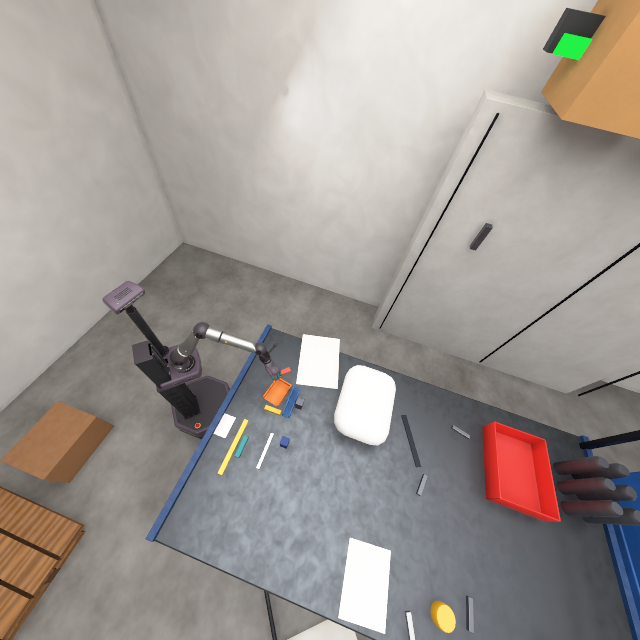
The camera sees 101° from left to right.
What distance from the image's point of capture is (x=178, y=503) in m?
1.492

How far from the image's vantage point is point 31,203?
2.116m

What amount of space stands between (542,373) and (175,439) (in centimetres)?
405.1

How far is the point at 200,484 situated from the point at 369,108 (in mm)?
2885

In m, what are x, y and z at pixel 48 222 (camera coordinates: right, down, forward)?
(-2.351, -0.844, 2.267)

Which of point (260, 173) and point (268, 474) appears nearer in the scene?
point (268, 474)

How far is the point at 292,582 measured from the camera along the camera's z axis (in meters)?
1.361

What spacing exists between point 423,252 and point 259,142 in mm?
1868

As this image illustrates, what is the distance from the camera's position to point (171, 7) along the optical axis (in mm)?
1958

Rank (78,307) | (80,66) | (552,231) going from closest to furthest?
1. (552,231)
2. (80,66)
3. (78,307)

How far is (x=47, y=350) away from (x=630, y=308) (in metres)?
5.328

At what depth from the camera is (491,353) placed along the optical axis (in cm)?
308.7

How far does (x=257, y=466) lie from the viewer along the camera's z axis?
162.5 cm

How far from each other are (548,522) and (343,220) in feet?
9.502

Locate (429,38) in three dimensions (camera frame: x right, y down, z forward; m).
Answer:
(0.700, -1.800, 1.674)

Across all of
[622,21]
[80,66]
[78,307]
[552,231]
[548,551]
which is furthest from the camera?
[78,307]

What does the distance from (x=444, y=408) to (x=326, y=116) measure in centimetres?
253.8

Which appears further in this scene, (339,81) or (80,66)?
(80,66)

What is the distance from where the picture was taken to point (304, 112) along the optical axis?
2.197 m

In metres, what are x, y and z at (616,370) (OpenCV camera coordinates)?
(3.071, 0.523, 2.712)

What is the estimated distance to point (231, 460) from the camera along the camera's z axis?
164.5 centimetres

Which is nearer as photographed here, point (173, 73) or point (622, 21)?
point (622, 21)

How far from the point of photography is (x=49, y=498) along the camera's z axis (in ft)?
6.846
